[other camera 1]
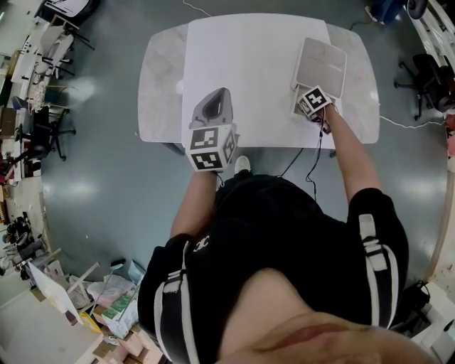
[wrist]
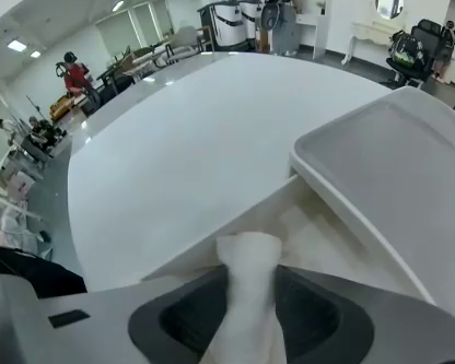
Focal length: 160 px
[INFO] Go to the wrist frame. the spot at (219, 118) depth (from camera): 30 cm.
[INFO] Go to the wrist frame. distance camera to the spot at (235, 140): 26 cm.
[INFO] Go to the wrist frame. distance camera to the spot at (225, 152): 25 cm.
